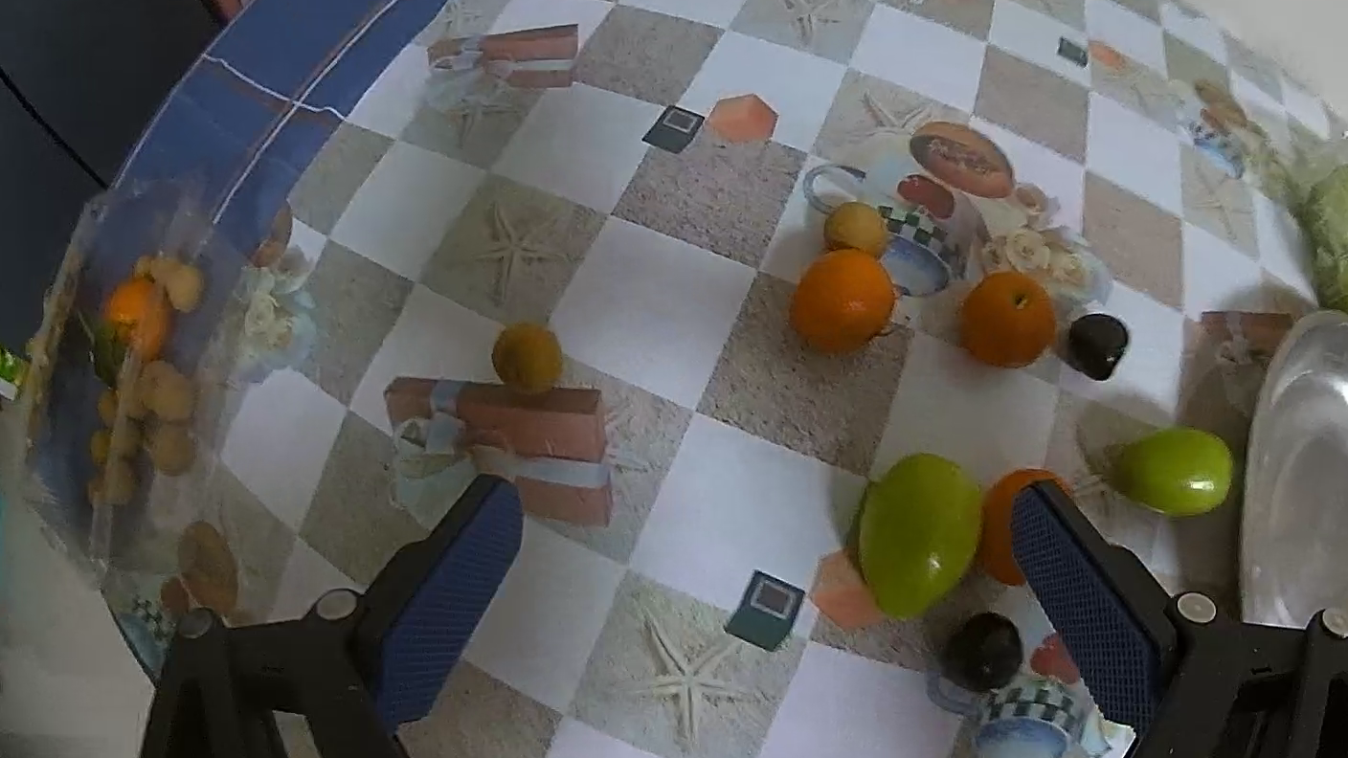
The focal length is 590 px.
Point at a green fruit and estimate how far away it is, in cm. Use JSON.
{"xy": [918, 529], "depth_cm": 16.4}
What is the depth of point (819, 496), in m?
0.201
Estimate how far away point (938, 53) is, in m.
0.290
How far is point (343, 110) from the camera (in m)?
0.262
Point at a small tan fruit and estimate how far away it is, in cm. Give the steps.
Location: (854, 227)
Edges: (825, 222), (888, 232)
Size in pixels = sqrt((888 - 825)**2 + (232 - 222)**2) = 64 px
True size ~ 2.5 cm
Depth = focal length * true size / size in pixels = 590 * 2.5 / 64 = 23.0 cm
